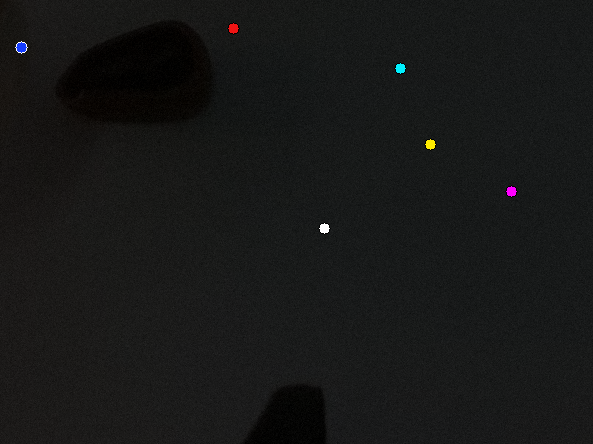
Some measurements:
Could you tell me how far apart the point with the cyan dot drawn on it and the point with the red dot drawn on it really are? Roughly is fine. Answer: 5 inches
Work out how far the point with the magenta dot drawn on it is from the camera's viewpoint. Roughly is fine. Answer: 19 inches
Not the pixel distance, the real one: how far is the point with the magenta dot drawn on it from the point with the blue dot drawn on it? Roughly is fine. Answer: 10 inches
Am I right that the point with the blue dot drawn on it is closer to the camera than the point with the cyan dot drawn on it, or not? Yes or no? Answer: yes
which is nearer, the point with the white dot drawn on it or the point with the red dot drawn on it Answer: the point with the white dot drawn on it
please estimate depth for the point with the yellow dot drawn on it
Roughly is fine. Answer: 21 inches
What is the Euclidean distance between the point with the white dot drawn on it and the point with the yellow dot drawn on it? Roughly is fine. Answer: 3 inches
